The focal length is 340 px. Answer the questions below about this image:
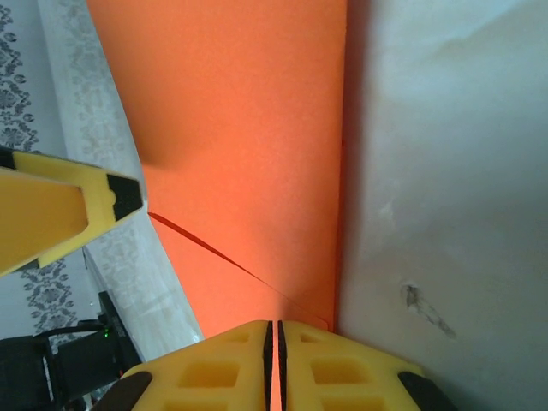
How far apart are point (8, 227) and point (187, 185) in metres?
0.063

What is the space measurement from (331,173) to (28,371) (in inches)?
15.84

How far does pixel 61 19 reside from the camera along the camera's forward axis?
0.354 m

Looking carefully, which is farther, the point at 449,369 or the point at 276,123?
the point at 276,123

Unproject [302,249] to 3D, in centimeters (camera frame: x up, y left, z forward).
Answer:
(-1.0, -0.7, 8.6)

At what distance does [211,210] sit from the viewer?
0.125 m

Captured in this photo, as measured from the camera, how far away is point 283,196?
0.289 feet

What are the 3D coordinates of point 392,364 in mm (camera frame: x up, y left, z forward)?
(-30, -23, 66)

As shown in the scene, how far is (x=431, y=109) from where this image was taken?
5.5 cm

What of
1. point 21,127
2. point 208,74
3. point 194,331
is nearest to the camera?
point 208,74

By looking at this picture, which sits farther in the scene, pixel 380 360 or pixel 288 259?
pixel 288 259

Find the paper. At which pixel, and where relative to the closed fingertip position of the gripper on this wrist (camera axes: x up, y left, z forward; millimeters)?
(248,145), offset (53, 8, 2)

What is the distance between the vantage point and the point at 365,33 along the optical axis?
6.2 cm

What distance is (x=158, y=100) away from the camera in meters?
0.148

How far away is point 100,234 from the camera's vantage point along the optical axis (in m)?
0.166

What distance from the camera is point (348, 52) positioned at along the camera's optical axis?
0.066m

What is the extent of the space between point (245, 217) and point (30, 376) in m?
0.361
